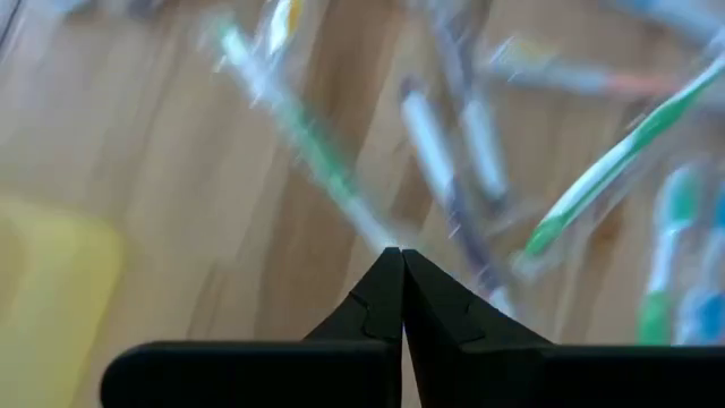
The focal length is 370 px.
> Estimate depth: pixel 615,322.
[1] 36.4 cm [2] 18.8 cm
[2]
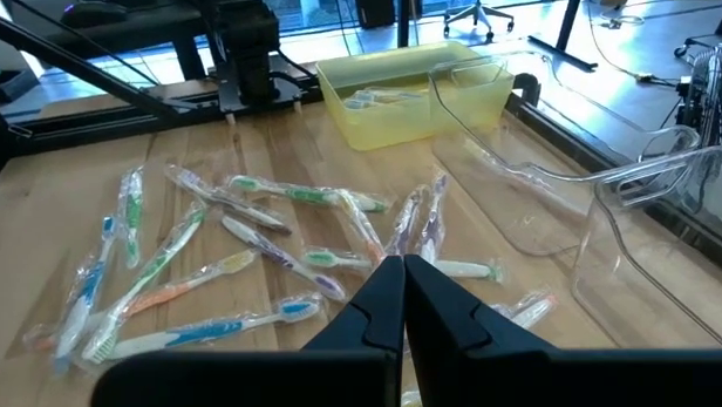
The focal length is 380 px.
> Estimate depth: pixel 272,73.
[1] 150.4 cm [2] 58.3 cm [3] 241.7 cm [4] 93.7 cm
[2]
